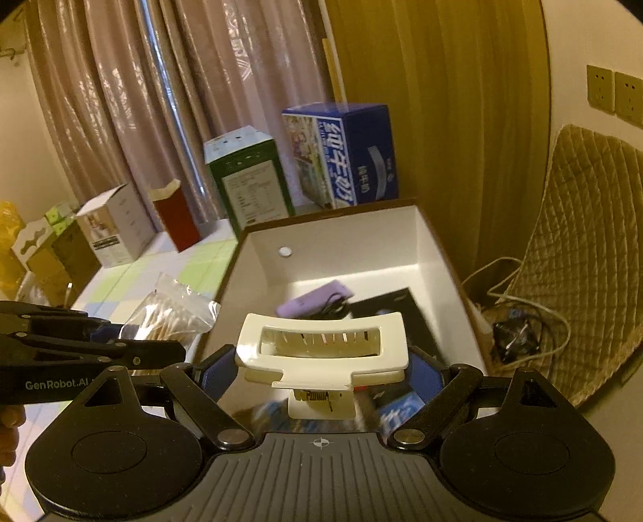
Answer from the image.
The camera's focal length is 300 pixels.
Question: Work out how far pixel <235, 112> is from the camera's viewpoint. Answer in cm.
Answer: The depth is 127.0 cm.

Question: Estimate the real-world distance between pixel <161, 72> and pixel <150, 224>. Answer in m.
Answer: Roughly 0.949 m in a straight line.

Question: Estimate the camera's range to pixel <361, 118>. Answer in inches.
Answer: Roughly 16.3 in.

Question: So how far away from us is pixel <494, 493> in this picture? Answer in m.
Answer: Somewhere near 0.036 m.

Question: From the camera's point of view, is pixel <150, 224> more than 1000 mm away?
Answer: no

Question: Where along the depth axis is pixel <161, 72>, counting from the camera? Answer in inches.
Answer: About 42.0 in.

